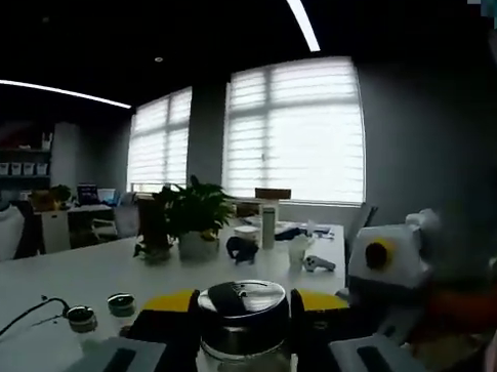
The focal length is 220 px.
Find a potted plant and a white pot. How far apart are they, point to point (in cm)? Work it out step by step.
Potted plant: pixel (198, 208), depth ≈ 92.1 cm
White pot: pixel (194, 248), depth ≈ 91.8 cm
Gap in the image plane ≈ 18.0 cm
Depth gap = 92.1 − 91.8 = 0.3 cm
Distance = √(gap in the image plane² + depth gap²) = √(18.0² + 0.3²) = 18.0 cm
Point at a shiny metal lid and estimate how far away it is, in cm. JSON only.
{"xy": [244, 313], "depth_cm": 8.1}
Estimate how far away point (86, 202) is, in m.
2.51
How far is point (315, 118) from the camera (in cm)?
221.2
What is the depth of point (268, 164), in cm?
250.3
